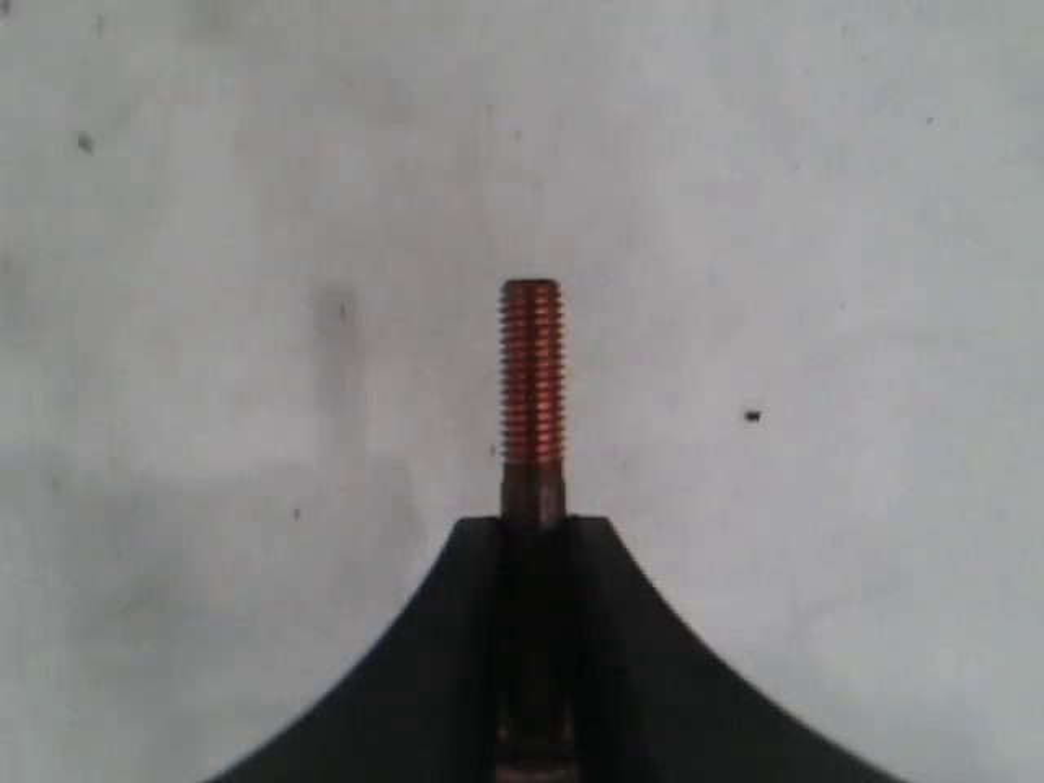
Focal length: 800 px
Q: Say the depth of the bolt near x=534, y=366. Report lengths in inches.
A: 4 inches
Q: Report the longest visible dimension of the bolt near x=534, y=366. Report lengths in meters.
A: 0.03 meters
